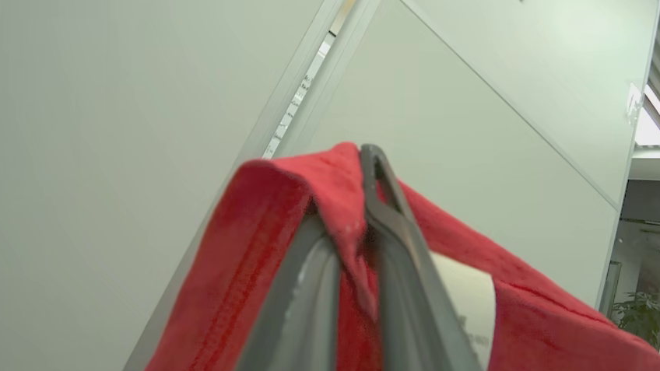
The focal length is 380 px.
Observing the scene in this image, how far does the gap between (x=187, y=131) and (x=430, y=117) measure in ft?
1.43

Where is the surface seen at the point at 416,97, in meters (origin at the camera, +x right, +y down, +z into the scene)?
(0.163, -0.164, 0.685)

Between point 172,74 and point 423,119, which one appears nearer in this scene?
point 172,74

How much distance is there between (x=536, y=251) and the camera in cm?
93.0

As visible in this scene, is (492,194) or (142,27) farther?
(492,194)

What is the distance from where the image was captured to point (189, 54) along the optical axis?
49.5 cm

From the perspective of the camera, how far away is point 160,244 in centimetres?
51.4

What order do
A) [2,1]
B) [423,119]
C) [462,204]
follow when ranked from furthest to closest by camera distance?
[462,204], [423,119], [2,1]

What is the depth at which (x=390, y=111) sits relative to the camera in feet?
2.16

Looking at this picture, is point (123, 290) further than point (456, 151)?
No

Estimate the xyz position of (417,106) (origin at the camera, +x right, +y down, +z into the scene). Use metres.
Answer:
(0.165, -0.149, 0.687)

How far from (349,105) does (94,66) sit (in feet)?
1.18

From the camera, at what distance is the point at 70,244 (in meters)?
0.47

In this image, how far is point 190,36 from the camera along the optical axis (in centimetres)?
49.1

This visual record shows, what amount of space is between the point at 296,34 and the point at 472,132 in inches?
16.57

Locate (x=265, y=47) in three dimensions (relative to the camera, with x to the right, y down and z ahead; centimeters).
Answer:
(-9.4, -20.2, 53.8)

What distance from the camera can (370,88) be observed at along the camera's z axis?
631 mm

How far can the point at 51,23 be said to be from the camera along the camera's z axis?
1.394 feet

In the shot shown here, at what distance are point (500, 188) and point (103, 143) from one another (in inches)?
29.65

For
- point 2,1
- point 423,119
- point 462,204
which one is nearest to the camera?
point 2,1

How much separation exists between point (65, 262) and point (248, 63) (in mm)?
337

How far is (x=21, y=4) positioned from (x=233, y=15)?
0.24m

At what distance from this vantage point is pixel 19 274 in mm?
447
